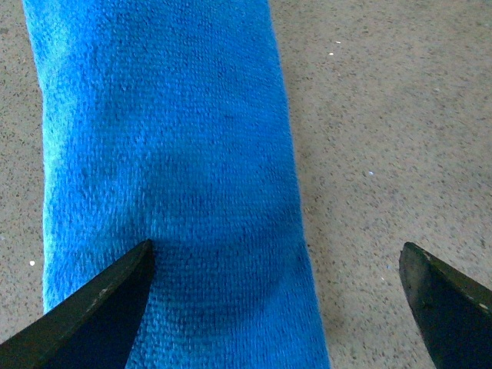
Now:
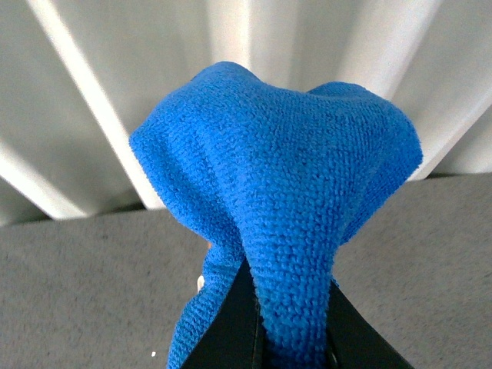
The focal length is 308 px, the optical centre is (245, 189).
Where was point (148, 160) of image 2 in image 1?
moved
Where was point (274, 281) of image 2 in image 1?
moved
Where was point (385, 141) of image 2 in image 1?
moved
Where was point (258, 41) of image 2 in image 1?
out of view
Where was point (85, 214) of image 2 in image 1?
out of view
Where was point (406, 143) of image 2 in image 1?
moved
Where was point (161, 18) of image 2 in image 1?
out of view
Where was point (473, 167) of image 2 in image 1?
out of view
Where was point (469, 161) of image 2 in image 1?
out of view
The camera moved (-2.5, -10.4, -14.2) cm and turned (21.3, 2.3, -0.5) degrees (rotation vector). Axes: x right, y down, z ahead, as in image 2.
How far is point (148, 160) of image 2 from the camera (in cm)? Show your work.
Match in image 1: it moved, so can't triangulate
Depth by eye ≈ 10.4 cm
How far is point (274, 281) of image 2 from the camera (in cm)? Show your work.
Match in image 1: it moved, so can't triangulate
Depth by eye ≈ 6.6 cm
